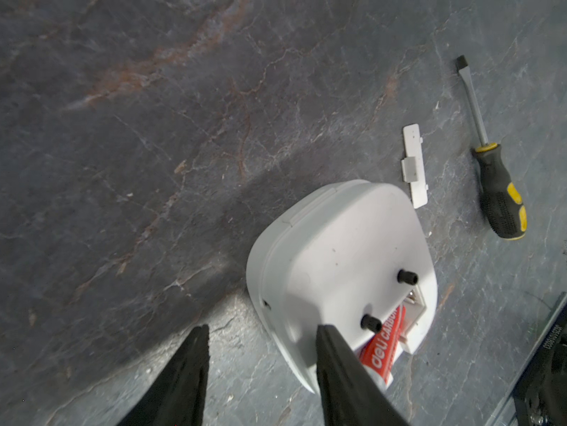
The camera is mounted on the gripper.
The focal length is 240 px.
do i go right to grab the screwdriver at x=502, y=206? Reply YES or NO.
YES.
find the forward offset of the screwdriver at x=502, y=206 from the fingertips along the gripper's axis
Close to 4.7 inches.
